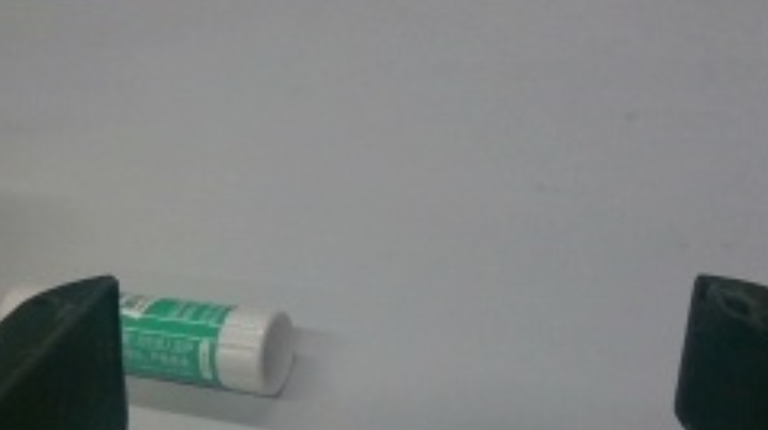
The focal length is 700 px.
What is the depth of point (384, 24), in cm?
34.8
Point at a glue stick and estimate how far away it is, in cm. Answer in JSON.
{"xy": [194, 338], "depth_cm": 20.4}
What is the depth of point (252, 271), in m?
0.252
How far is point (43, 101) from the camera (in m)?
0.366
